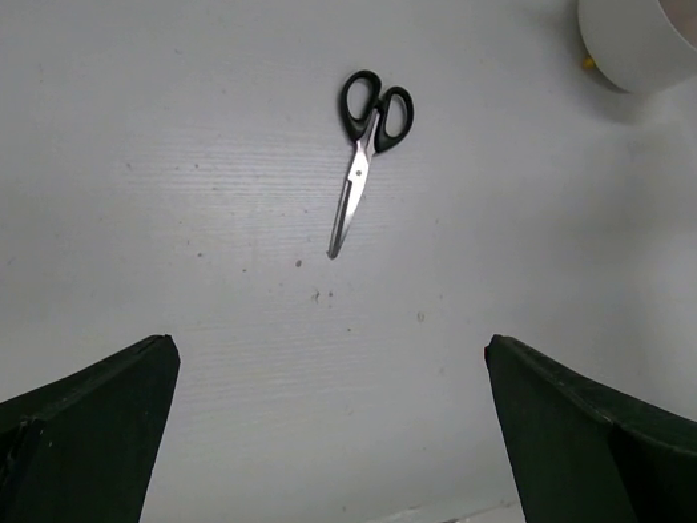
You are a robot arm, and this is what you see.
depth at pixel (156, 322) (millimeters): 334
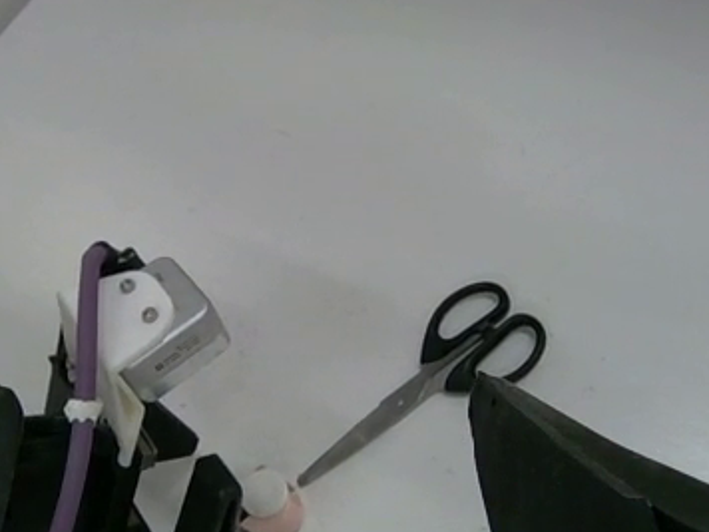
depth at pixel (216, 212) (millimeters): 557
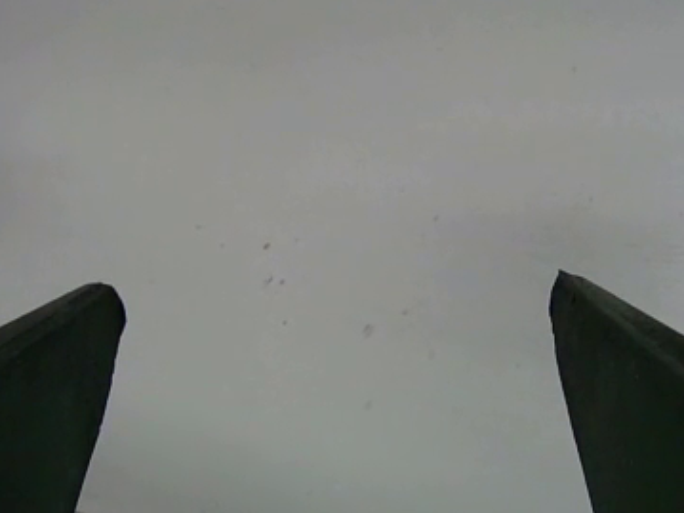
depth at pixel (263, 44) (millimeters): 617
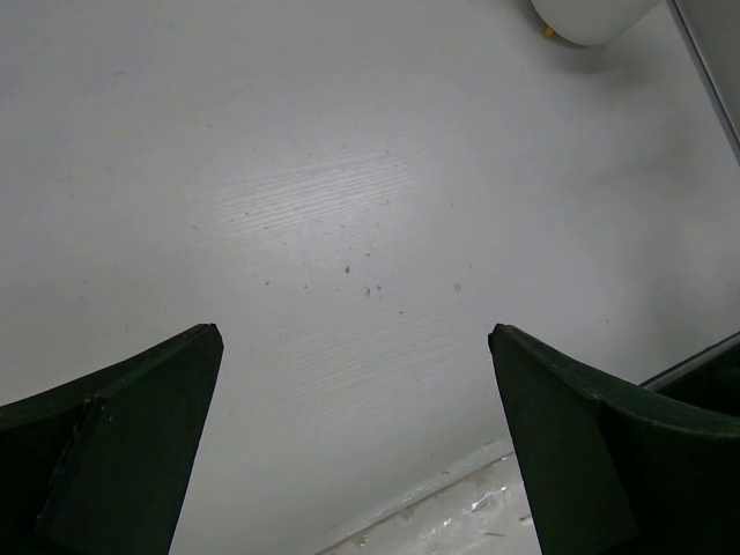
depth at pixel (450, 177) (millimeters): 453
